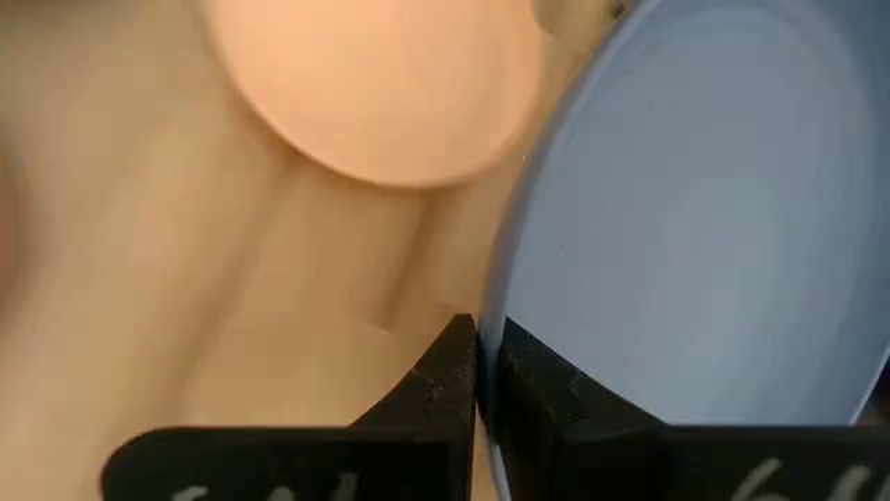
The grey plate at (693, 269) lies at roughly 0.14m from the camera.
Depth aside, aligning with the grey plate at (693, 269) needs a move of 0.07m right and 0.00m up.
